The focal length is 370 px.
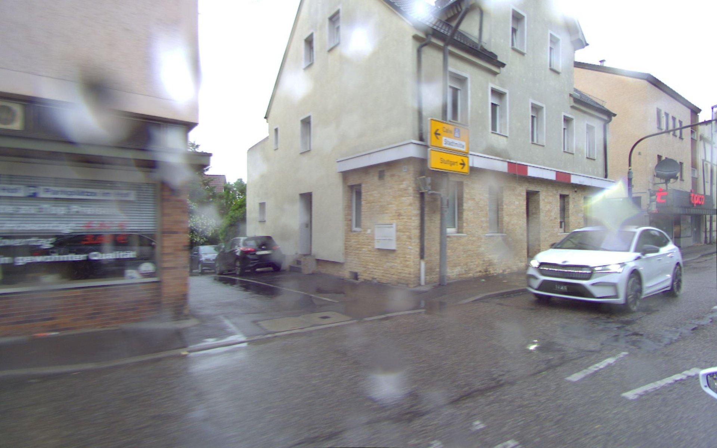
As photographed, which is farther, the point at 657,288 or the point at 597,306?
the point at 657,288

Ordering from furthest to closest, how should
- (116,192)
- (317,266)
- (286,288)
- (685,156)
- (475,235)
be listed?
(685,156) → (286,288) → (317,266) → (475,235) → (116,192)

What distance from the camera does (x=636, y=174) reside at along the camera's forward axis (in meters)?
21.0

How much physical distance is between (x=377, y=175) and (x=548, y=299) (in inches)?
208

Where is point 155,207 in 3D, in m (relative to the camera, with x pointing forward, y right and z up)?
(6.04, -3.38, 0.31)

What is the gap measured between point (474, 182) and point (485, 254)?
221 centimetres

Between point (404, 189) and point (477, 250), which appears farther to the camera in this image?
point (477, 250)

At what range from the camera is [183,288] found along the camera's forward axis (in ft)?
20.0

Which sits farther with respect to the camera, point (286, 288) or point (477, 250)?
point (286, 288)

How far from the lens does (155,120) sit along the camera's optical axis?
20.4 ft

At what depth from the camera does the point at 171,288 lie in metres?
5.99

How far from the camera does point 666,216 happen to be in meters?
23.5

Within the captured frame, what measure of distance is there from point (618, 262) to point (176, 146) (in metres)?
8.24

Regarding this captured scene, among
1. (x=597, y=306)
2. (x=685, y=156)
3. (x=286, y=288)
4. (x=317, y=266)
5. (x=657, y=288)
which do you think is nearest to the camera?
(x=597, y=306)

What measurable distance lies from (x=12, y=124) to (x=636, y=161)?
26.1 m

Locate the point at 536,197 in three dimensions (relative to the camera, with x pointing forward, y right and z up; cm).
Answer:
(1343, 638, 102)

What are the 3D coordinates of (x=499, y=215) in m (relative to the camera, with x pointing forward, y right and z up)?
(12.03, 4.53, 0.35)

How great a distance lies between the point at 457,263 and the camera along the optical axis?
1061 cm

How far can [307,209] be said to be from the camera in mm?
14581

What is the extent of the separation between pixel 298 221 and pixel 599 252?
33.1ft

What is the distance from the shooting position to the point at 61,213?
539cm

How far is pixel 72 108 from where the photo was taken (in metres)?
5.62

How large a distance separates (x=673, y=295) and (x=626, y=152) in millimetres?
12824
